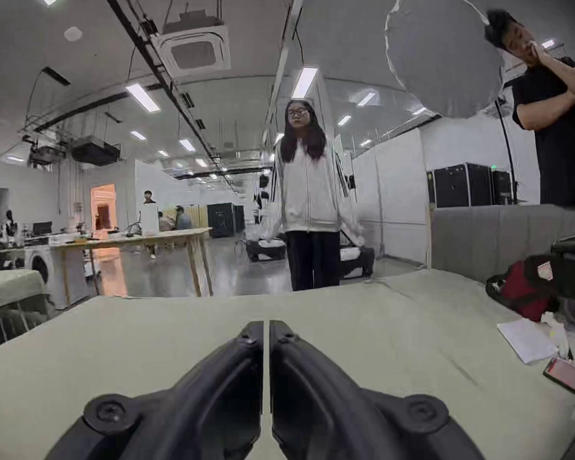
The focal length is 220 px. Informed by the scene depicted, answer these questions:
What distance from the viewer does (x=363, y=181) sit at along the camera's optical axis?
381.2 cm

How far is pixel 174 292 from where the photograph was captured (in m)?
2.519

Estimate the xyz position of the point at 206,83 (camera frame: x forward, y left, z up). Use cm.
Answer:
(534.8, 233.7, 448.6)

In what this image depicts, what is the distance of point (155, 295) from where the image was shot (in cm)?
232.3

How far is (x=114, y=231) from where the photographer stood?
189.8cm

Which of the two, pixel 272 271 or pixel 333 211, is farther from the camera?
pixel 272 271

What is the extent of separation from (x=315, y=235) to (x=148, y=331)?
1.027 metres

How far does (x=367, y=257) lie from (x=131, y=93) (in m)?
4.868

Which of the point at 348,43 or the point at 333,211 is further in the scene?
the point at 348,43

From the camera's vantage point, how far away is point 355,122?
24.796 ft

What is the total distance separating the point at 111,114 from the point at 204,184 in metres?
4.370

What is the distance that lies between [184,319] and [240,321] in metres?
0.236

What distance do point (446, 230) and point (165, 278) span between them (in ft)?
12.481

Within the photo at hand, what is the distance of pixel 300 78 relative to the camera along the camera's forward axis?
360.2 cm

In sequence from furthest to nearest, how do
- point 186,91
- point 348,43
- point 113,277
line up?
1. point 186,91
2. point 348,43
3. point 113,277

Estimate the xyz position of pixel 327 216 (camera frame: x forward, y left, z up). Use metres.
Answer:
(1.293, -0.236, 0.079)

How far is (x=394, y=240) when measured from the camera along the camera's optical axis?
123.13 inches

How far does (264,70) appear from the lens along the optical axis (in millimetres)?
5182

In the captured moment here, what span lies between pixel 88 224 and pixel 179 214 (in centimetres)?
350.3

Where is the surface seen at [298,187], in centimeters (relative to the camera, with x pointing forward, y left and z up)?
(130.6, -7.1, 25.7)

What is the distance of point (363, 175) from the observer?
376.8cm

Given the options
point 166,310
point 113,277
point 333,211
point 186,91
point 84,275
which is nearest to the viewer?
point 166,310
